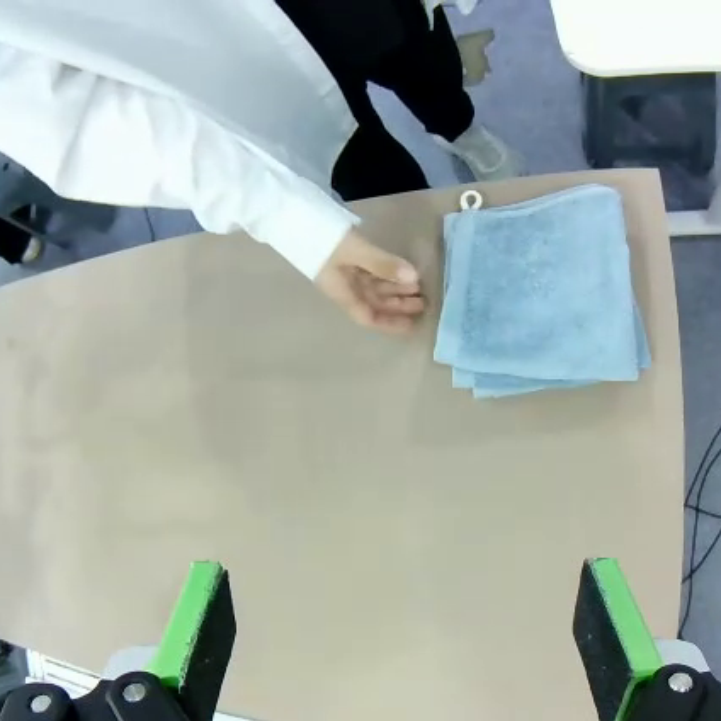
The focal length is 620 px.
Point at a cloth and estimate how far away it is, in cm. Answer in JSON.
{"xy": [539, 313], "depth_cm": 55.8}
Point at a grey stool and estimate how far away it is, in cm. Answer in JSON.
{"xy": [14, 194], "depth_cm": 168.3}
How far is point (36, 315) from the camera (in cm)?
85.2
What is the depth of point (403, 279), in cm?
55.8
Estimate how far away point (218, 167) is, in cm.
48.3
